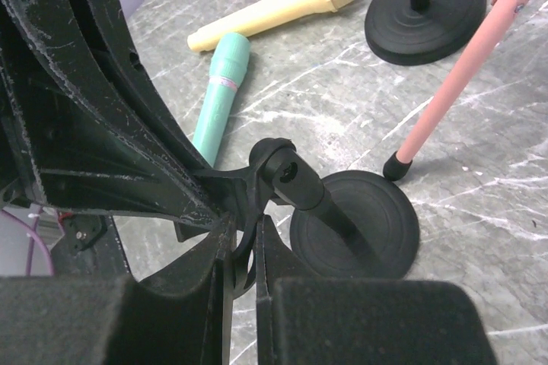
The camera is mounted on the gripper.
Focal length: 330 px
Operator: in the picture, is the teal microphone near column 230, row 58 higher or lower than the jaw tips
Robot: Higher
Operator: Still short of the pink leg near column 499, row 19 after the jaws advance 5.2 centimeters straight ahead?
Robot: Yes
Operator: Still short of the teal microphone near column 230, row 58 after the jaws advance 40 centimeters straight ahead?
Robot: No
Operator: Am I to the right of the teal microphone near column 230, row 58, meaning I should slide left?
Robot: Yes
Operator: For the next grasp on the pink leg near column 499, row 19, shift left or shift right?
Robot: right
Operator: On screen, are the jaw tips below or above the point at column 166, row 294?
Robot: Above
